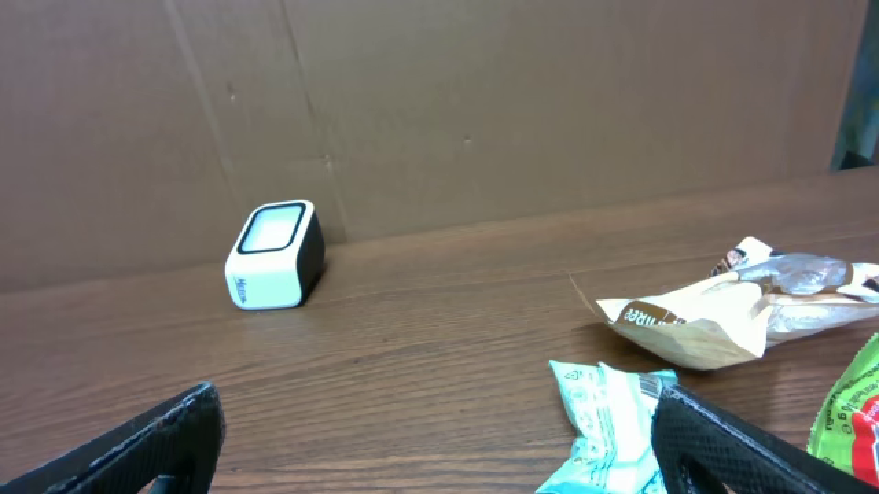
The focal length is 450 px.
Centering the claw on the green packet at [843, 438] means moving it 18.9 cm right and 9.6 cm down.
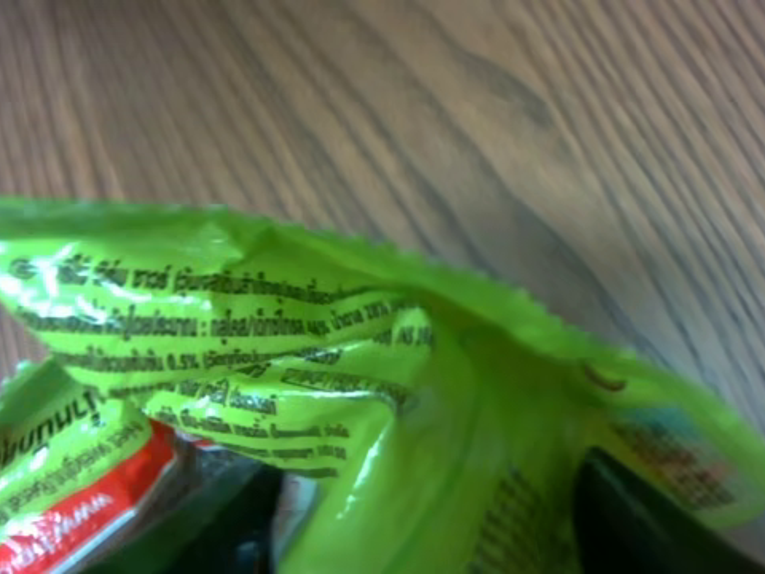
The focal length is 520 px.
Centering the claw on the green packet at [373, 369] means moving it 0.7 cm left and 3.2 cm up.
